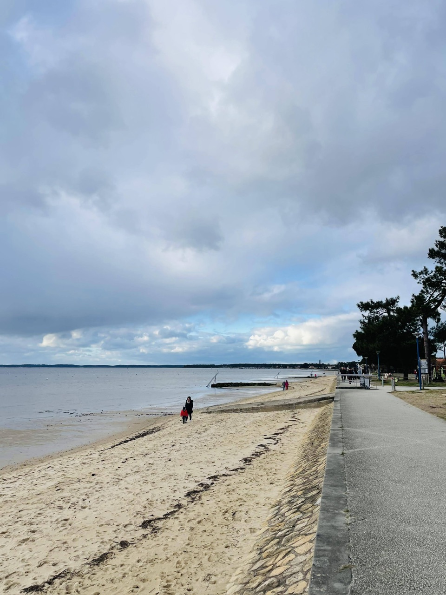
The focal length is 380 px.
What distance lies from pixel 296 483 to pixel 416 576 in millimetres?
4613

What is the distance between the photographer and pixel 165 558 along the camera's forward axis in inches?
223

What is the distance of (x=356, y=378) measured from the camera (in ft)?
139

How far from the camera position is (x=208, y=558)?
5461 millimetres

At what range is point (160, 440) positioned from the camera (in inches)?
640

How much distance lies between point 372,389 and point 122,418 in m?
19.9

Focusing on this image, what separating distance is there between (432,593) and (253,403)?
23115mm

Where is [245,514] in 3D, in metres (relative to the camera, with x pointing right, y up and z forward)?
(0.40, -3.94, 6.88)

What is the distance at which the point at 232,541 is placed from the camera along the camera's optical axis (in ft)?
19.2

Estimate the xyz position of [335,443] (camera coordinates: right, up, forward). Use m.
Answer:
(2.56, -3.32, 8.59)

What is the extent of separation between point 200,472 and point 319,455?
344 cm

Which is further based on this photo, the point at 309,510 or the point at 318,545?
the point at 309,510

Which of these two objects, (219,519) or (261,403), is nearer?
(219,519)

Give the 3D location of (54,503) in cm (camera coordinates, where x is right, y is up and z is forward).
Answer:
(-400, -488, 895)

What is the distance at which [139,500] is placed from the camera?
8.38 m

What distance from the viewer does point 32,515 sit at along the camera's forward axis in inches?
324

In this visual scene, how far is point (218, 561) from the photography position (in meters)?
5.34

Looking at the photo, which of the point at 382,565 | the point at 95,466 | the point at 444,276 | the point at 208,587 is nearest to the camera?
the point at 382,565

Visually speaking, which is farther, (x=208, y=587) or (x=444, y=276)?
(x=444, y=276)

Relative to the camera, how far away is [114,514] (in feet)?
25.2

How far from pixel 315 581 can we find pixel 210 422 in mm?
18145

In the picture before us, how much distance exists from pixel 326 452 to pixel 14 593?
596 cm

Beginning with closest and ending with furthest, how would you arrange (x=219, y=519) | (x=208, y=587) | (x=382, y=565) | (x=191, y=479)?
(x=382, y=565) < (x=208, y=587) < (x=219, y=519) < (x=191, y=479)
